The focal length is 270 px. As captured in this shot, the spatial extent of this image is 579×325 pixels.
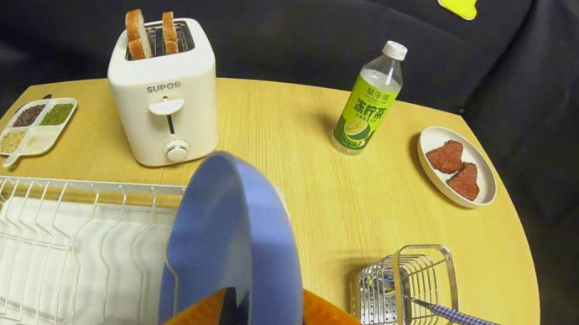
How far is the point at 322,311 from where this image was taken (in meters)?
0.103

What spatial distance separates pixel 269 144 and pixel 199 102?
0.150 meters

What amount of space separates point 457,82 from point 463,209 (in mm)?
551

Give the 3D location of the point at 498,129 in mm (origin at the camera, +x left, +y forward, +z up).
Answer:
(-736, 754, 151)

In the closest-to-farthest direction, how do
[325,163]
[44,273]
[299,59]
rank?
[44,273], [325,163], [299,59]

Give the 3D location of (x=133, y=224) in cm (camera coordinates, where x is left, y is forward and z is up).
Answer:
(17.2, 26.2, -7.6)

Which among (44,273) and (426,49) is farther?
(426,49)

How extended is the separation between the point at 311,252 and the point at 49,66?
27.54 inches

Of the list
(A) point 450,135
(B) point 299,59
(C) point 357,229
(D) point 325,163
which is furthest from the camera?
(B) point 299,59

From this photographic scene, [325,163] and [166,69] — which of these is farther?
[325,163]

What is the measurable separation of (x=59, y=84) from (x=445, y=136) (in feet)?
2.675

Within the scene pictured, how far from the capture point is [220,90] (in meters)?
0.470

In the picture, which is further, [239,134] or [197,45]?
[239,134]

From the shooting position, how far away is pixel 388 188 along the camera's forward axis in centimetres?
39.5

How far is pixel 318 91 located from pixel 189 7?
0.320 metres

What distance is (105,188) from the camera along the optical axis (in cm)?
22.6

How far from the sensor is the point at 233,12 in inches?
17.66

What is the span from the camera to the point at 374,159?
43.2cm

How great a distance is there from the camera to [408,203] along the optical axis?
382 mm

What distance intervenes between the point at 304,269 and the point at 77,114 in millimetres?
451

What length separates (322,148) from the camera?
1.388ft

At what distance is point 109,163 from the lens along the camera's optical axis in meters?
0.316

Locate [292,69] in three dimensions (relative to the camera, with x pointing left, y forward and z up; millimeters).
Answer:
(-10, 590, 241)
